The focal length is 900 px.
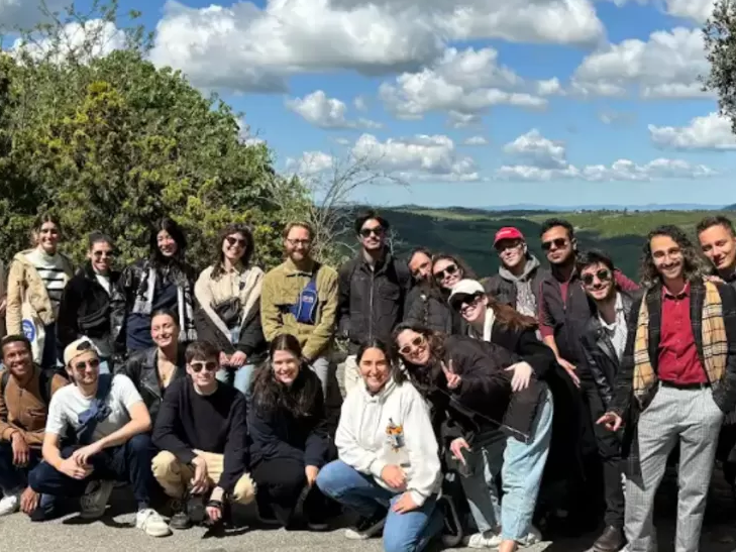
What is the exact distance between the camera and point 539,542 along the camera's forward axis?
5.60m

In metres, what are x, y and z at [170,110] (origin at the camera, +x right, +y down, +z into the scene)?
(-4.70, -3.93, 21.01)

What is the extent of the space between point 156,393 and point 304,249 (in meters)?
1.43

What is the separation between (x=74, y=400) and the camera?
18.7 ft

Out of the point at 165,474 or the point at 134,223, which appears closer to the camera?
the point at 165,474

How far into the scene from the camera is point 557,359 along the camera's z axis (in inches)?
210

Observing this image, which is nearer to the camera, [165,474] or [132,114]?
[165,474]

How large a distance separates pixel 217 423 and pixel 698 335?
9.73 ft

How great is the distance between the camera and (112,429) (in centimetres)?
579

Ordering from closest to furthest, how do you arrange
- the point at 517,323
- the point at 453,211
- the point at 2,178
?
the point at 517,323
the point at 2,178
the point at 453,211

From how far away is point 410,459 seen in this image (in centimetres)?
526

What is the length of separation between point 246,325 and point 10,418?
1712 millimetres

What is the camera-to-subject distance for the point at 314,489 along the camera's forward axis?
18.6 feet

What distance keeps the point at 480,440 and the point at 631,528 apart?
0.96m

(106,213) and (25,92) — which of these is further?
(25,92)

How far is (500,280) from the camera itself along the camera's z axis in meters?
6.01

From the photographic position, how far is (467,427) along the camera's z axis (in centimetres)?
547

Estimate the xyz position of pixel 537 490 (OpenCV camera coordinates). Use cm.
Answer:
(94, 119, 508)

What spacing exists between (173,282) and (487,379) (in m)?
2.72

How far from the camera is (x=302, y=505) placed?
5623 mm

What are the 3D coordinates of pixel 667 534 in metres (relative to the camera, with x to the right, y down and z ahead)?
(1.89, 1.63, 5.82)

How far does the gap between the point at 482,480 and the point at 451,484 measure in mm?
212

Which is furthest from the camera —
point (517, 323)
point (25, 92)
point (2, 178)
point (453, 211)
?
point (25, 92)
